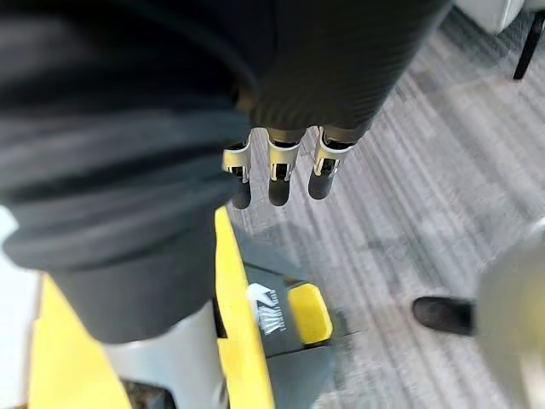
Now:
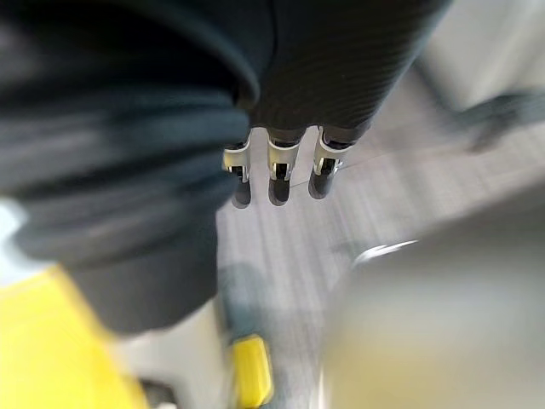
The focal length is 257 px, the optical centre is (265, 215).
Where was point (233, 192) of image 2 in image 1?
on the gripper
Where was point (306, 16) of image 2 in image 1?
on the gripper
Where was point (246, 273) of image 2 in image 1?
[305, 222]
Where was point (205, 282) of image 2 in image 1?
on the gripper
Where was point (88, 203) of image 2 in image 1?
on the gripper
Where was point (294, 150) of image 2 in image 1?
on the gripper
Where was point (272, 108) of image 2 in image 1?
on the gripper
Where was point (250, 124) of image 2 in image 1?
on the gripper
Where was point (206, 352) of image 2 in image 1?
on the gripper
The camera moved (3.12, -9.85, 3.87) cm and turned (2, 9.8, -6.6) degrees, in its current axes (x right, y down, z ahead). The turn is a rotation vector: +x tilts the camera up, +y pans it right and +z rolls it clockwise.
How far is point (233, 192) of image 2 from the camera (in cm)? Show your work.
Match in image 1: it moves with the camera, so can't triangulate
Depth by eye ≈ 6.7 cm
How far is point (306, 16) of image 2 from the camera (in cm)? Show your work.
Match in image 1: it moves with the camera, so can't triangulate
Depth by eye ≈ 5.1 cm
